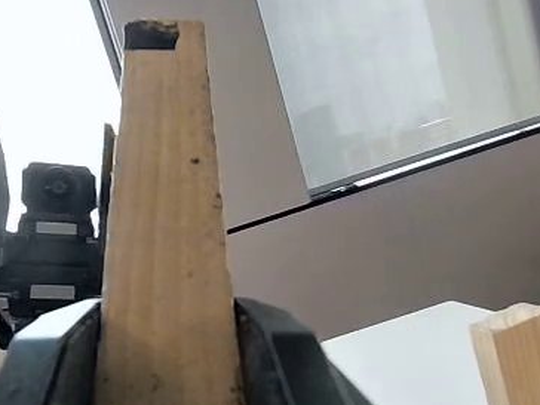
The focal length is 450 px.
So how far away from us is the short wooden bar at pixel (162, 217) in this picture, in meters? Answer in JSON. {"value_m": 0.11}
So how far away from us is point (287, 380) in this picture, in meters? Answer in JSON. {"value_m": 0.07}
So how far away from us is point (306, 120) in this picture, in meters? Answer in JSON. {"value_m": 1.69}
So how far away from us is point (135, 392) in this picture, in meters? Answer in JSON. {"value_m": 0.08}
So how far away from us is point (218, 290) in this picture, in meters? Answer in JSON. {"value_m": 0.10}
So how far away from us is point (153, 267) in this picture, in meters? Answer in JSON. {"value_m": 0.10}
